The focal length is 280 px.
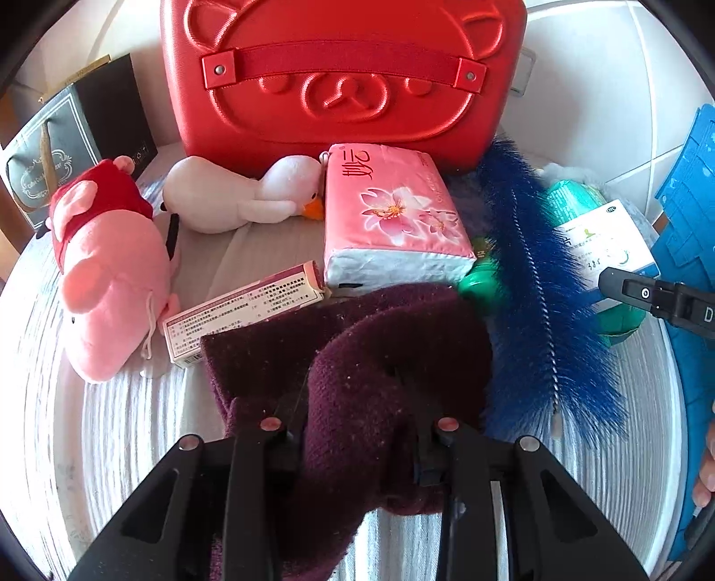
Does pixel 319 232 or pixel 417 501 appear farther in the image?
pixel 319 232

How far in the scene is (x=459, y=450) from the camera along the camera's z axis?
0.067 metres

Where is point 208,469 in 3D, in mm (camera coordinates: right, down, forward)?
(-45, 50, 63)

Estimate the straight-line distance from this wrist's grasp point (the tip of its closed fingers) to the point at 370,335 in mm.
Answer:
29

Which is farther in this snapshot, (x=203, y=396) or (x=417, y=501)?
(x=203, y=396)

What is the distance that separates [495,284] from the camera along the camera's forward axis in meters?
0.151

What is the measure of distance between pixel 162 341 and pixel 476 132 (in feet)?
0.972

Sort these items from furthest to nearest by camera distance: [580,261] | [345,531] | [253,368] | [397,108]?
[397,108] → [580,261] → [253,368] → [345,531]

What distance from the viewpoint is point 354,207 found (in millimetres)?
156

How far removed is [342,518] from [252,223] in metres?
0.201

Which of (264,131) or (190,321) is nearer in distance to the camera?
(190,321)

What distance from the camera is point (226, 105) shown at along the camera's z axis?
0.148 m

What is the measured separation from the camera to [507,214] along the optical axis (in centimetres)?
17.5

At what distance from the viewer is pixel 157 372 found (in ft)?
0.466

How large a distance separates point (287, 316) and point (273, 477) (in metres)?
0.090

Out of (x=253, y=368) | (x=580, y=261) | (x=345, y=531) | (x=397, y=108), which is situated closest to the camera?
(x=345, y=531)

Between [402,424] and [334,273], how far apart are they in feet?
0.311

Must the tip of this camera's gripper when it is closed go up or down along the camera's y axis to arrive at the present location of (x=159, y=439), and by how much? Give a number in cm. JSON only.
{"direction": "down", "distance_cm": 5.0}

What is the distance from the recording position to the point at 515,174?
198 mm

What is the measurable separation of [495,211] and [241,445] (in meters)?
0.205

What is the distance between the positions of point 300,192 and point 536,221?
0.179 m

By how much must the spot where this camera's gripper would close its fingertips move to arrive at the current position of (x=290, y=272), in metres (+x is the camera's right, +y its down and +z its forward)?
(-0.040, -0.053, 0.035)

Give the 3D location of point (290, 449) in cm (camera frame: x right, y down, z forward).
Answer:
(-2.1, 4.6, 7.5)

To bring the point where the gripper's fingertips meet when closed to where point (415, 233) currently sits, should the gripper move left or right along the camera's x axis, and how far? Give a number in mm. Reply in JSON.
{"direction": "right", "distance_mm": 33}

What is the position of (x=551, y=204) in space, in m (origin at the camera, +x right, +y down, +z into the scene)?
(0.167, -0.084, 0.181)

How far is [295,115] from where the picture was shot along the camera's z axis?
0.167 metres

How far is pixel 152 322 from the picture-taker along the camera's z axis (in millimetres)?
138
